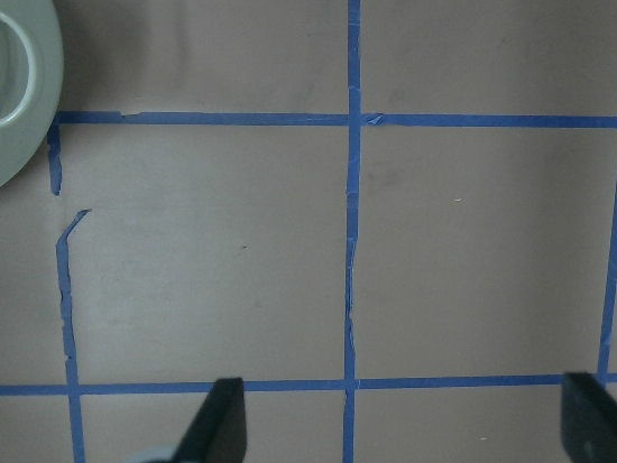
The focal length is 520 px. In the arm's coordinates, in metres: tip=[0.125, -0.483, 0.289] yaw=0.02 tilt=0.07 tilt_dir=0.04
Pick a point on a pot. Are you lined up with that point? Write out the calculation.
Pot: at (25, 137)
Spot straight below the gripper: (353, 232)
Error right in the picture ≈ -0.237 m
Error up in the picture ≈ 0.088 m
Picture right, in the arm's axes = (cos(yaw), sin(yaw)) = (cos(0.02), sin(0.02)) = (1.000, 0.020)
Picture up, in the arm's axes = (-sin(yaw), cos(yaw)) = (-0.020, 1.000)
Move = error right · picture right + error up · picture up = -0.237 · (1.000, 0.020) + 0.088 · (-0.020, 1.000) = (-0.239, 0.083) m
Target = tip + move = (0.125, -0.483) + (-0.239, 0.083) = (-0.114, -0.400) m
Length of the move = √((-0.239)² + 0.083²) = 0.253 m
Lined up (within 0.02 m)? 0.253 ≥ 0.02, so no
